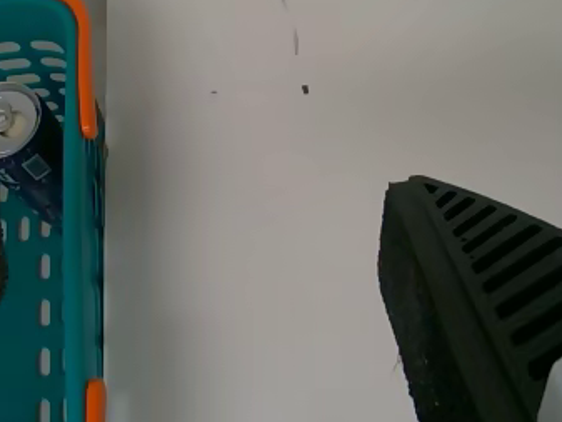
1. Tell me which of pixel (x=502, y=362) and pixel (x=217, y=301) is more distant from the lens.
pixel (x=217, y=301)
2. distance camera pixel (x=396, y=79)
15.9 in
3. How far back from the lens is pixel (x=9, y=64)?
17.6 in
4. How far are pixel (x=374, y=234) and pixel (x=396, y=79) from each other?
4.0 in
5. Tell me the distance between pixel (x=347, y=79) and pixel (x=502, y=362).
13.5 in
